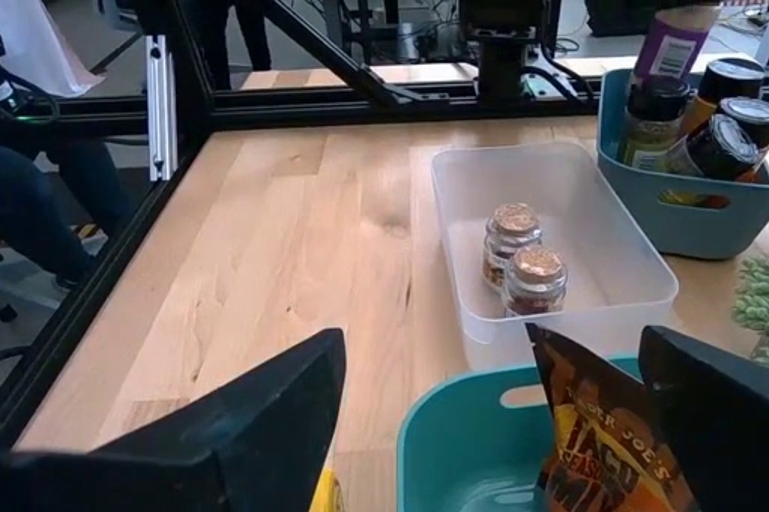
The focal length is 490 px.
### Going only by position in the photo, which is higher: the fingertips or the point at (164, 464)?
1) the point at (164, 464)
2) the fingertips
2) the fingertips

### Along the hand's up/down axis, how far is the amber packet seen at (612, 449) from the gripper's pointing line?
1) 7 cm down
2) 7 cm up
1) 7 cm down

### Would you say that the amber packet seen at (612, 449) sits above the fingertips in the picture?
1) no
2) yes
1) no

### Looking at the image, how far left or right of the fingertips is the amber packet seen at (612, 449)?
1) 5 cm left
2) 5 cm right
2) 5 cm right

